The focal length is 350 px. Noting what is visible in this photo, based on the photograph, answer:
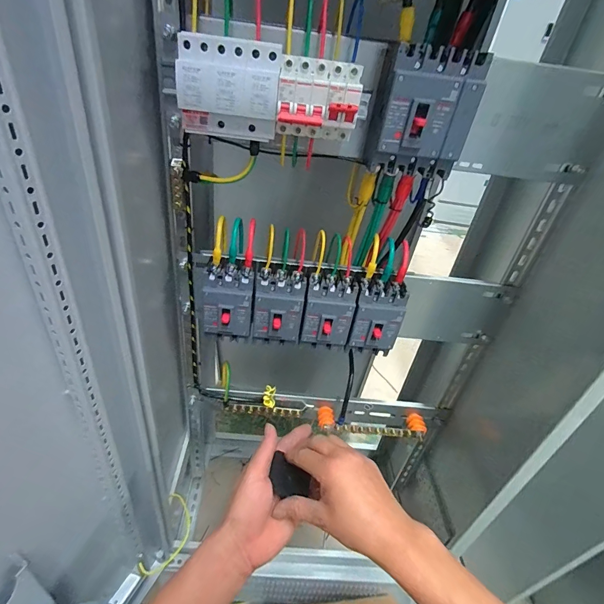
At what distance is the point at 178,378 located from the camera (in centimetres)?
69.8

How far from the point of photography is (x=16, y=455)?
13.51 inches

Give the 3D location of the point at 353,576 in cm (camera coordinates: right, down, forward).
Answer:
(10.4, 57.2, 74.2)

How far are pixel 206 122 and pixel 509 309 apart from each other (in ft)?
1.848

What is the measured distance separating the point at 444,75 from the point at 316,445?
437 mm

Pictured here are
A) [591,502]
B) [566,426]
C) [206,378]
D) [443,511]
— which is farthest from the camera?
[206,378]

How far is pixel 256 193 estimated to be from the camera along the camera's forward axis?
70.7cm

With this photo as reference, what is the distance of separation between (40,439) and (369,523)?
13.89 inches

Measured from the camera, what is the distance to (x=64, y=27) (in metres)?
0.213

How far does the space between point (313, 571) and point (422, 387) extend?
48.6 cm

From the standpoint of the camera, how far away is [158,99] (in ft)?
1.409

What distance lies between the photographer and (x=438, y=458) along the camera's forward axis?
829mm

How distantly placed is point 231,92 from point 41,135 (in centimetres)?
20.5

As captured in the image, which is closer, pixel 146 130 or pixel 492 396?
pixel 146 130

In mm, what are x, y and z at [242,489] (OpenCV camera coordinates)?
(-68, 211, 391)

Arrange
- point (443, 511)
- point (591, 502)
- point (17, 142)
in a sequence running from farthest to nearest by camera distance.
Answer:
1. point (443, 511)
2. point (591, 502)
3. point (17, 142)

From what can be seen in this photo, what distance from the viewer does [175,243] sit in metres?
0.534

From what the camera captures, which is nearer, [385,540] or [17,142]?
[17,142]

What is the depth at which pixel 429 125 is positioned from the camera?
1.296 ft

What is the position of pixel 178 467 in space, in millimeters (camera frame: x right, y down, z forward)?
(-281, 373, 778)

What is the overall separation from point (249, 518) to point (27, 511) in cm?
24.3

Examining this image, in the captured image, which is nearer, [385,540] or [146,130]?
[385,540]

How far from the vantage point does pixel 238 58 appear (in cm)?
36.2
